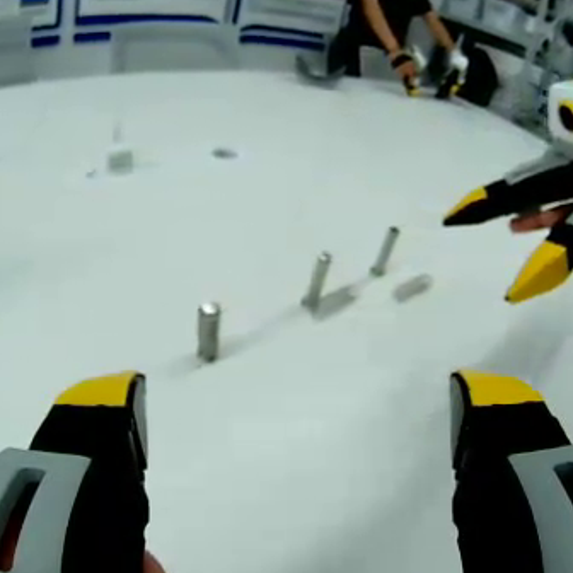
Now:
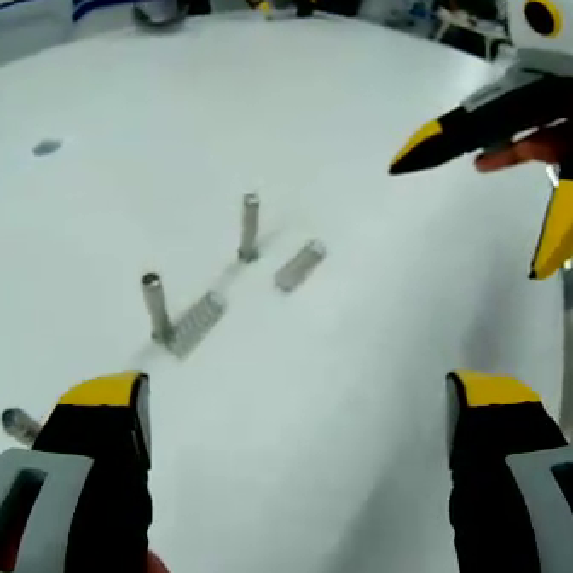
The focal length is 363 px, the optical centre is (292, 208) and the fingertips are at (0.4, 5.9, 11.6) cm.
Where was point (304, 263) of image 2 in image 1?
[414, 288]
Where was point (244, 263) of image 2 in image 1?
[373, 276]
